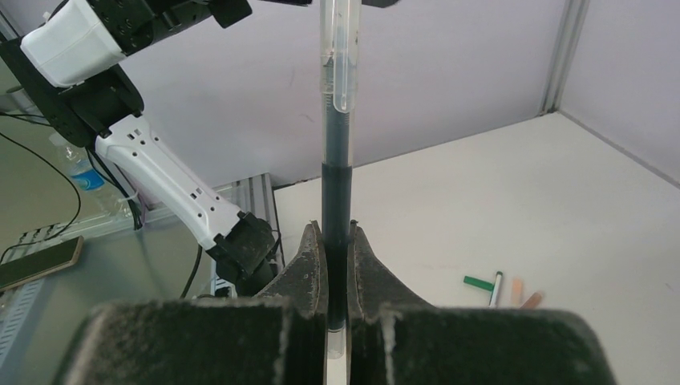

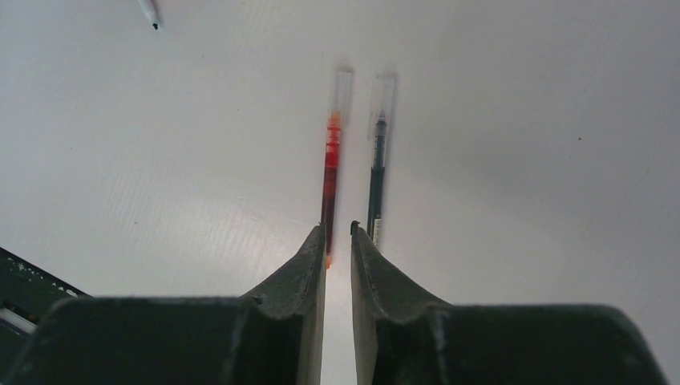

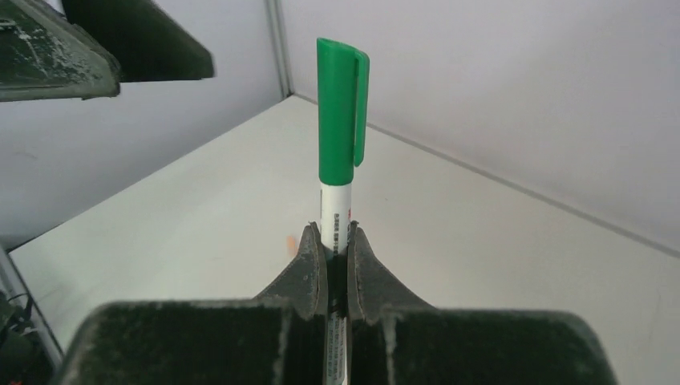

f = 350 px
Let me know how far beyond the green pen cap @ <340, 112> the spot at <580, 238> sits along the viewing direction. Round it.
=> about 49cm
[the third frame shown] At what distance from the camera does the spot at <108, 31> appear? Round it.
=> about 17cm
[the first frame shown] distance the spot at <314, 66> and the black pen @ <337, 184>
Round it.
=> about 64cm
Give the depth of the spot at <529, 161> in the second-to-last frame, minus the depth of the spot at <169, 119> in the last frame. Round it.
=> -56cm
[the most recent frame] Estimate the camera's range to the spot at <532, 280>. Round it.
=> about 53cm
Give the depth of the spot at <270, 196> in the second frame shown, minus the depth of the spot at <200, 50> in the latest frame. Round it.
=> 10cm
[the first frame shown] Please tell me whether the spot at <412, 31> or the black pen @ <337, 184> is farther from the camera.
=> the spot at <412, 31>
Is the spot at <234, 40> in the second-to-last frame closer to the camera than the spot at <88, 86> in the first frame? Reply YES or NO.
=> YES
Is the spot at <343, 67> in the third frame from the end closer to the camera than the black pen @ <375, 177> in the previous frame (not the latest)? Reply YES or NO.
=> YES
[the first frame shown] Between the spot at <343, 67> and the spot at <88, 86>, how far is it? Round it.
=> about 43cm
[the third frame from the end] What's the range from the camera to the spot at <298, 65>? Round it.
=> about 68cm
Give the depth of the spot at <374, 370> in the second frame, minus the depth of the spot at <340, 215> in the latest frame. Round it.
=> -5cm
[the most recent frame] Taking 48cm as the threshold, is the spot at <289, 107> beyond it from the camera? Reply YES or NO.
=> YES
